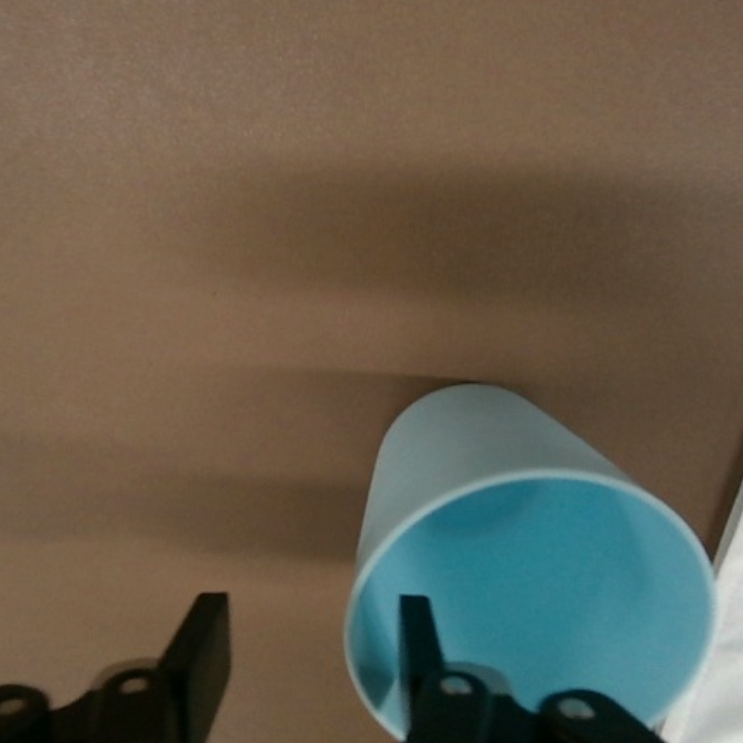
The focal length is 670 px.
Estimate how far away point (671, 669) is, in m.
0.147
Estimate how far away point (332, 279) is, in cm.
19.7
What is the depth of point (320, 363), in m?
0.206
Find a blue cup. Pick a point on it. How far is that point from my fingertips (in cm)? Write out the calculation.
Where the fingertips would meet: at (310, 656), depth ≈ 16.4 cm
Blue cup: at (563, 578), depth ≈ 18.8 cm
Forward = object depth − fingertip depth = 18.8 − 16.4 = 2.4 cm
Right of the fingertips ≈ 7.0 cm
Down from the fingertips ≈ -1.3 cm
Total distance = √(forward² + right² + down²) = √(2.4² + 7.0² + (-1.3)²) = 7.5 cm
